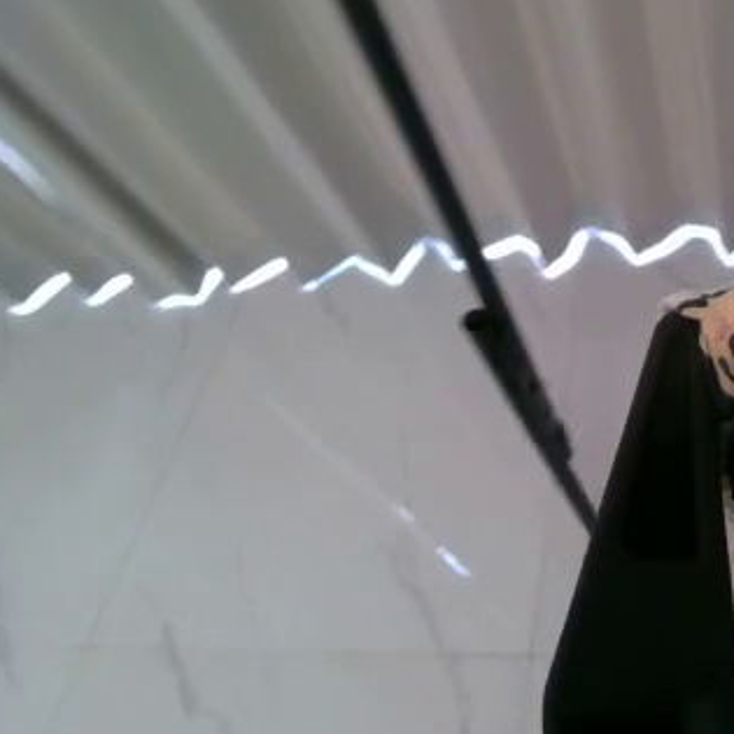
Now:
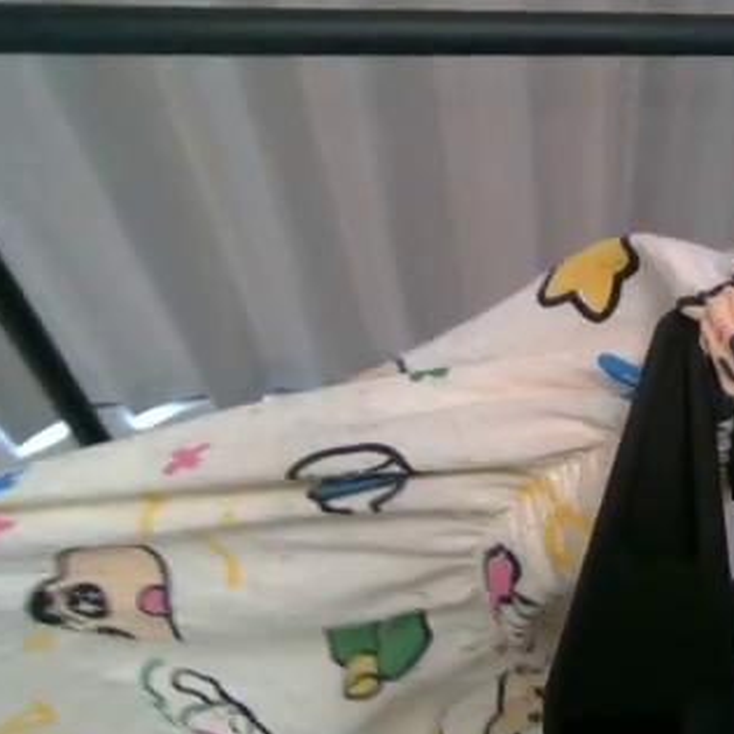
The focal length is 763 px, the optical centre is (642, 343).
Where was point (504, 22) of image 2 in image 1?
out of view
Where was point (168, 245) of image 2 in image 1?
[501, 76]
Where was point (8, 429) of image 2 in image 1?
[372, 252]
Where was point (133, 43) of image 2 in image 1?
out of view
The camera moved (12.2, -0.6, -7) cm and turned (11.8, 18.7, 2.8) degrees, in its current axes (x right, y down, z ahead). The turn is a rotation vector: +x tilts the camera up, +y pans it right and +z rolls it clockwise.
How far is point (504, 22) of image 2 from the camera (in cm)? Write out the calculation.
In image 1: out of view, so can't triangulate
Depth ~ 40.2 cm
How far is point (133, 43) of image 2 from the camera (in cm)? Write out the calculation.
In image 1: out of view, so can't triangulate
Depth ~ 36.6 cm
